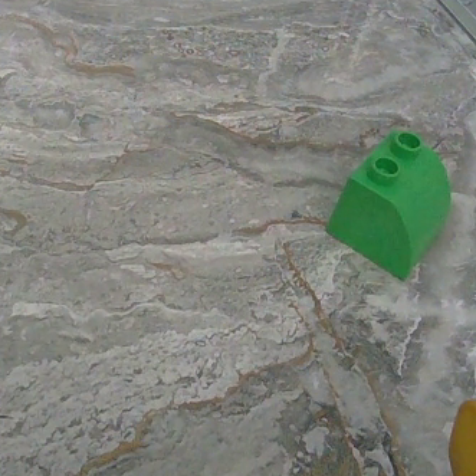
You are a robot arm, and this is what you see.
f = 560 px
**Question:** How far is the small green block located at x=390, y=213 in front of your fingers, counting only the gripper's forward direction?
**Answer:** 8.8 cm

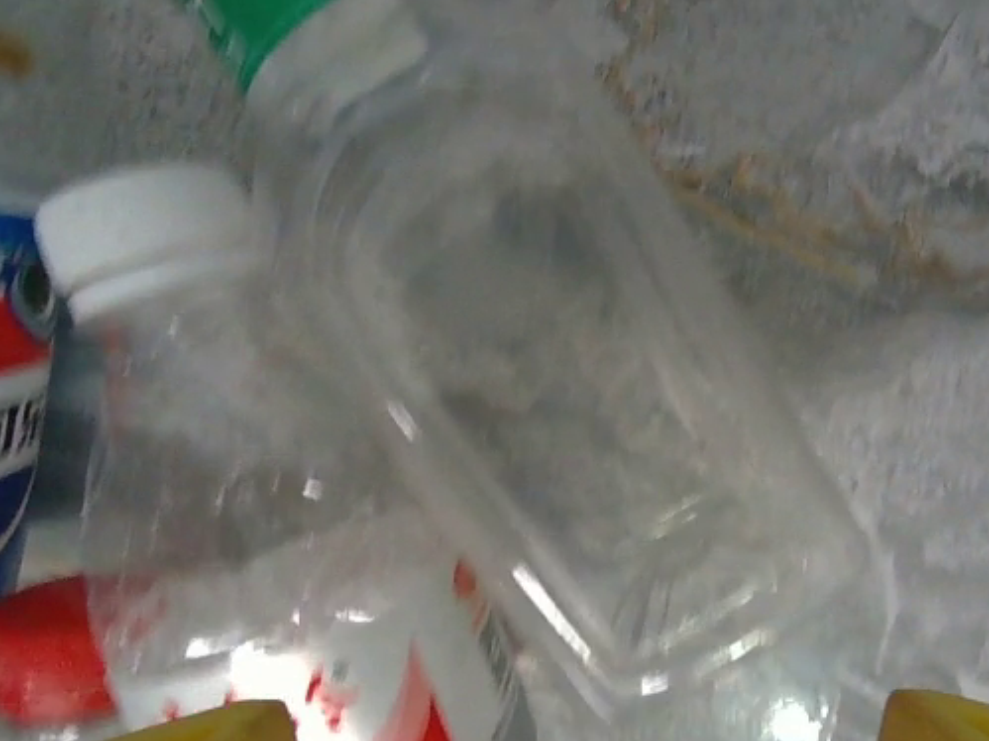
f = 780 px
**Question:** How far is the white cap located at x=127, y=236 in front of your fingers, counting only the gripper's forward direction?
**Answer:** 4.8 cm

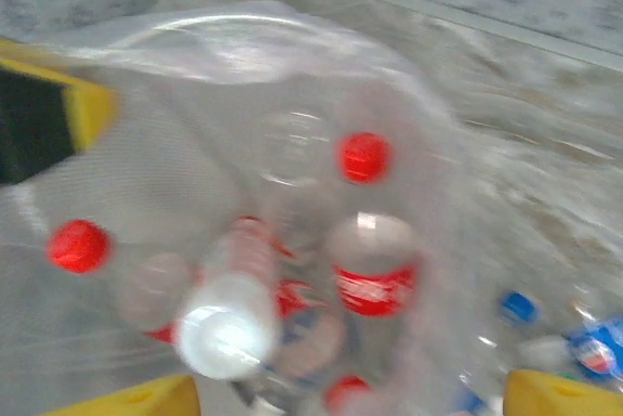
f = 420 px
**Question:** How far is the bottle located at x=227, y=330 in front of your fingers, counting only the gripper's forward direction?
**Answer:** 11.4 cm

